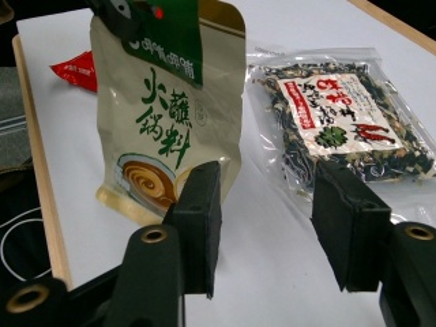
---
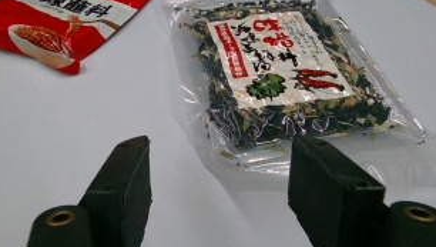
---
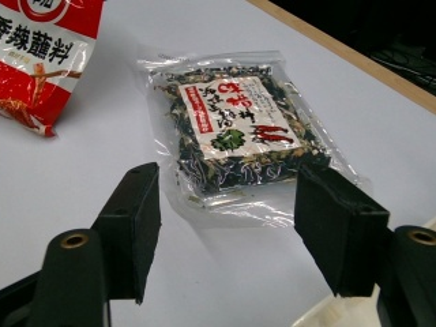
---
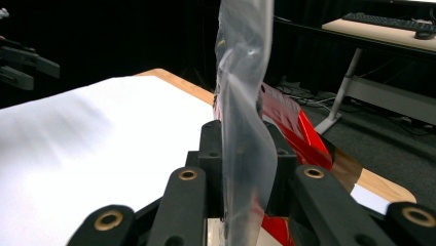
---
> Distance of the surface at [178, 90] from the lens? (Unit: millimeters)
Roughly 644 millimetres
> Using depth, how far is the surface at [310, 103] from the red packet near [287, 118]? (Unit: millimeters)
Roughly 1933 millimetres
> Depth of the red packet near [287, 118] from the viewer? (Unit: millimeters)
Roughly 170 millimetres
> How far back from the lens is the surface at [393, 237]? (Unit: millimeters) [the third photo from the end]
Roughly 65 millimetres
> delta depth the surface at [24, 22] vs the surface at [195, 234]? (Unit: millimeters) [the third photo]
Roughly 56 millimetres
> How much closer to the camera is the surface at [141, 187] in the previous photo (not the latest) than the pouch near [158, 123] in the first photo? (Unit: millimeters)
107 millimetres
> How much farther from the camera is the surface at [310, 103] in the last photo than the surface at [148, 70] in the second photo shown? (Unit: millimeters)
1651 millimetres
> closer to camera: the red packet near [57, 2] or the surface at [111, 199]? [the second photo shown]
The surface at [111, 199]
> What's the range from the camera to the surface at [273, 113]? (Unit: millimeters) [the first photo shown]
Roughly 305 millimetres
